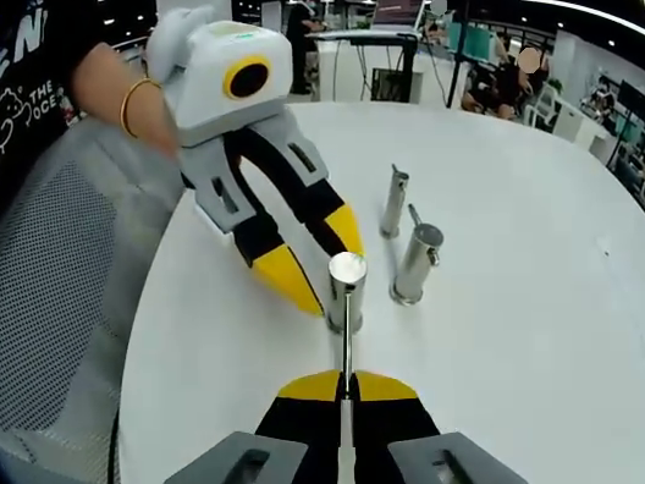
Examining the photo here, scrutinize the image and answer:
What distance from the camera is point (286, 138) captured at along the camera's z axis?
6.43 inches

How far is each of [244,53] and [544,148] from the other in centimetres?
69.7

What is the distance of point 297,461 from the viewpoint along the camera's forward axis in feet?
0.146

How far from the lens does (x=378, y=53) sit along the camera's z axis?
1524mm

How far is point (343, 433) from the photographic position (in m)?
0.125

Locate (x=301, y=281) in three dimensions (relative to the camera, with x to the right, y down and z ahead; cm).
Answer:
(-1.2, 2.2, 14.1)

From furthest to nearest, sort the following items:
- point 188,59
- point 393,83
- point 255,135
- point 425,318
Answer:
point 393,83, point 425,318, point 255,135, point 188,59

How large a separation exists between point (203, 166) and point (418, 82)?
218.5cm

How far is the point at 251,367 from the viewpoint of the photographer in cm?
15.7

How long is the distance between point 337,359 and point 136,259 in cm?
26.2

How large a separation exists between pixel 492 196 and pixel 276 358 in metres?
0.315

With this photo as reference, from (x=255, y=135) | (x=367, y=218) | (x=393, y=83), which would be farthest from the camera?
(x=393, y=83)

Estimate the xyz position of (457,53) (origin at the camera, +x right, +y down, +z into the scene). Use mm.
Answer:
(881, -1298, 1218)

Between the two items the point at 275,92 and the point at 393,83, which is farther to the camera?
the point at 393,83

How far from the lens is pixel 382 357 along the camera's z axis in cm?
15.9

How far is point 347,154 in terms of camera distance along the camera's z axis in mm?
343

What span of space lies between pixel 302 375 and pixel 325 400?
0.267 ft

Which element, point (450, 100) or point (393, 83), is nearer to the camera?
point (450, 100)

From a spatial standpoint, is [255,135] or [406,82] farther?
[406,82]

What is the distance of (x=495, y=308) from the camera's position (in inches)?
6.95

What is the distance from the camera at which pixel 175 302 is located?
0.192 meters

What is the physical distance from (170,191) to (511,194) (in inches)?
18.53

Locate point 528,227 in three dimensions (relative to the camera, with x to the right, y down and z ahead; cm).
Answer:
(25.0, -2.1, 24.2)
